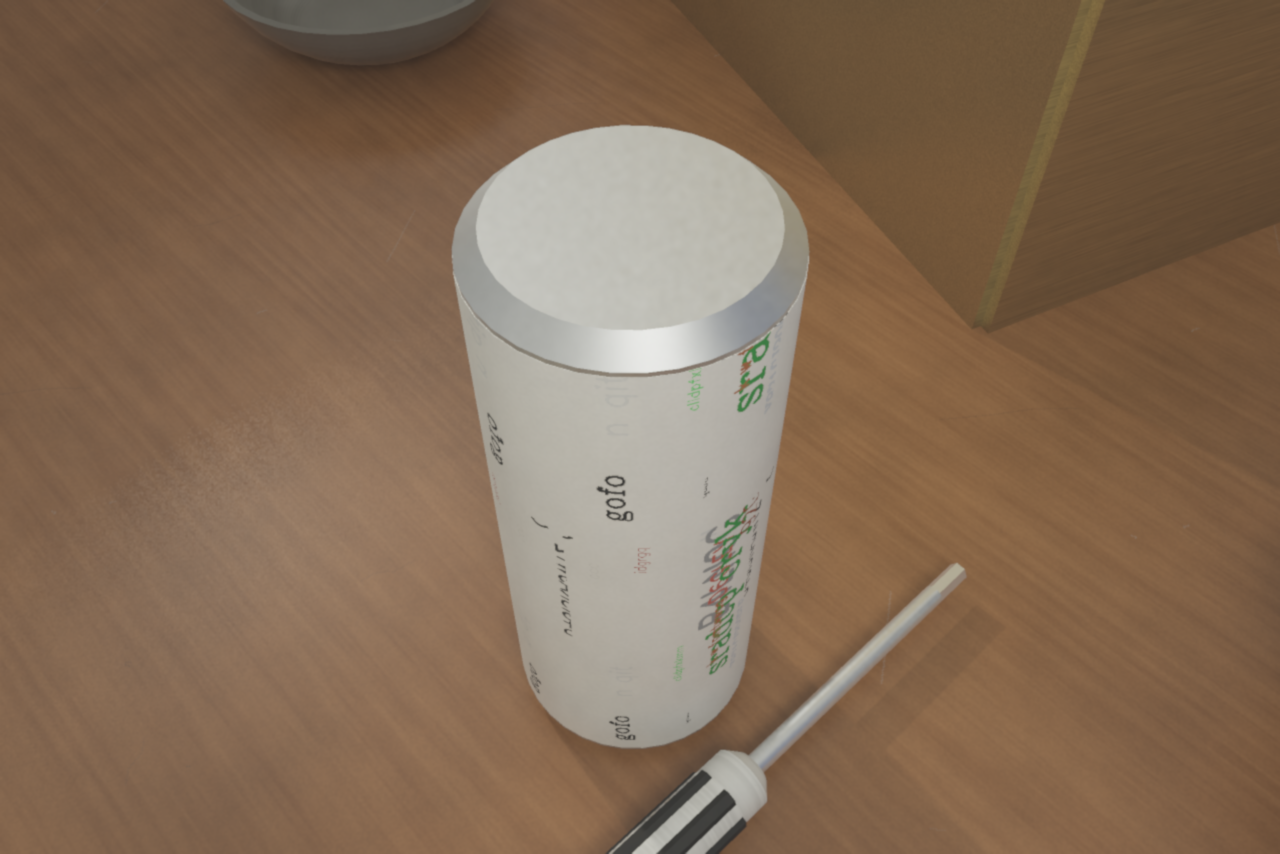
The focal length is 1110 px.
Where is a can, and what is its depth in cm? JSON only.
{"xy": [631, 413], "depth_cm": 15.5}
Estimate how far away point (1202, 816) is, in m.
0.241
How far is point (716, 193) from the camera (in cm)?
16.6
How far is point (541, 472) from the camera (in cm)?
17.3
